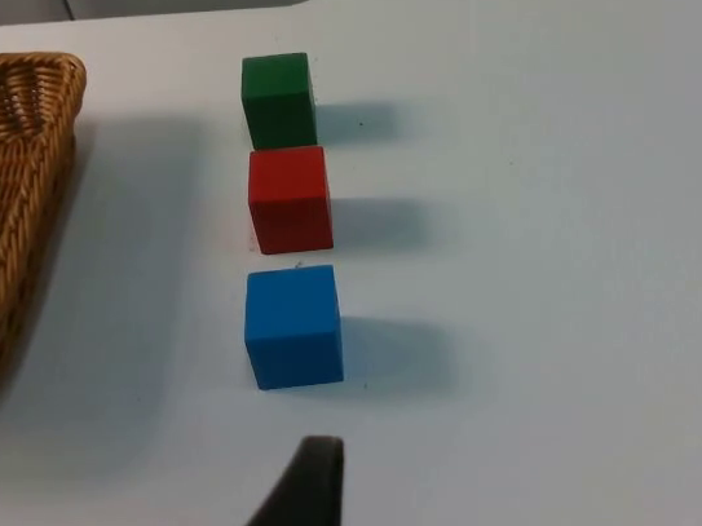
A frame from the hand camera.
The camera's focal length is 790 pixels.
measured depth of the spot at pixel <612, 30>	641 millimeters
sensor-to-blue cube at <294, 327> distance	413 millimeters
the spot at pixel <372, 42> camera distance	652 millimeters
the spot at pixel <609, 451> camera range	409 millimeters
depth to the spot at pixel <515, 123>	580 millimeters
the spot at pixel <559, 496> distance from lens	396 millimeters
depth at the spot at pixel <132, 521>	410 millimeters
